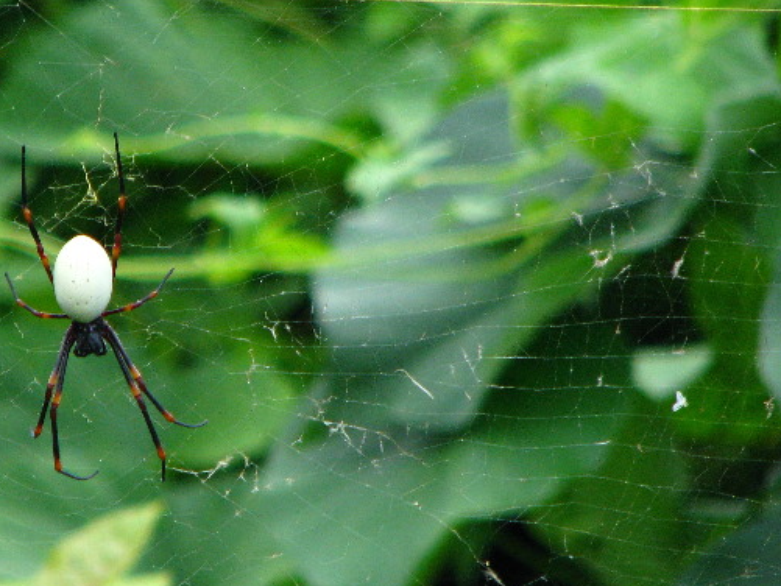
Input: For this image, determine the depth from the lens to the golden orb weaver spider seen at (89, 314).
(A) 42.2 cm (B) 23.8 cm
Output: (A) 42.2 cm
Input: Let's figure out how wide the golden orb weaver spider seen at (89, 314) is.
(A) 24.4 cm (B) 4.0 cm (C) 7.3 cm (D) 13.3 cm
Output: (B) 4.0 cm
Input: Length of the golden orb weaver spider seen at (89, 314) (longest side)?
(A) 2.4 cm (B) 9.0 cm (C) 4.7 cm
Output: (B) 9.0 cm
